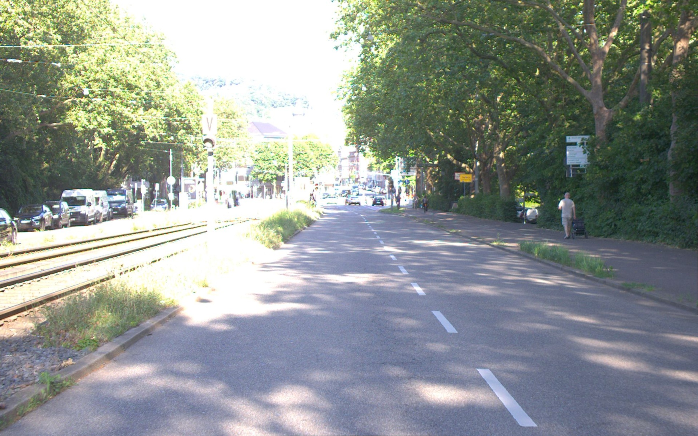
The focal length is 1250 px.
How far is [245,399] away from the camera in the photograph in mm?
9743

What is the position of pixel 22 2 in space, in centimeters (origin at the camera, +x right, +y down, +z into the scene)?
(-1404, -909, 5394)

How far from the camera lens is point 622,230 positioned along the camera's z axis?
43023mm

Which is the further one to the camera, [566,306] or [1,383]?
[566,306]

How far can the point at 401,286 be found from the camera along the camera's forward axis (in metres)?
22.9

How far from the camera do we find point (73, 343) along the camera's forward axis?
12.8 meters

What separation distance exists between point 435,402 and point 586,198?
137 ft

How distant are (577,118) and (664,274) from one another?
31434 millimetres

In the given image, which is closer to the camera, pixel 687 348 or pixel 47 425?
pixel 47 425

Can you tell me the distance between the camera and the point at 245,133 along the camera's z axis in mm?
26452

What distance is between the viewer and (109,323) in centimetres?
1376

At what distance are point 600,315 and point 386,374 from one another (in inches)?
287

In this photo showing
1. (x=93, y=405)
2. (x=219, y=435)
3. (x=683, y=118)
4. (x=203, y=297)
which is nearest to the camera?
(x=219, y=435)

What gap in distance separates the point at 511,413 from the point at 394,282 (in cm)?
1476

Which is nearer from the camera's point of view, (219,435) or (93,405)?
(219,435)

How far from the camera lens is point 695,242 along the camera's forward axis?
33602 millimetres

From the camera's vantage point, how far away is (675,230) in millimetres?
36042

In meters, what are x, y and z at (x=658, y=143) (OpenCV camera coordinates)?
(9.66, -2.15, 38.59)

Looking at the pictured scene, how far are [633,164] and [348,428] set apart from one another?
33.1 m

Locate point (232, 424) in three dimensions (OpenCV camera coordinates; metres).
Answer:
(-0.80, 1.46, 8.67)

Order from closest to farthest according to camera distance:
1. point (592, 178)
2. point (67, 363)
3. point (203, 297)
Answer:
1. point (67, 363)
2. point (203, 297)
3. point (592, 178)

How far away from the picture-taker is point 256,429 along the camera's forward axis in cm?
851

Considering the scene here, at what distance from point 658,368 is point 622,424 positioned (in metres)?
3.21
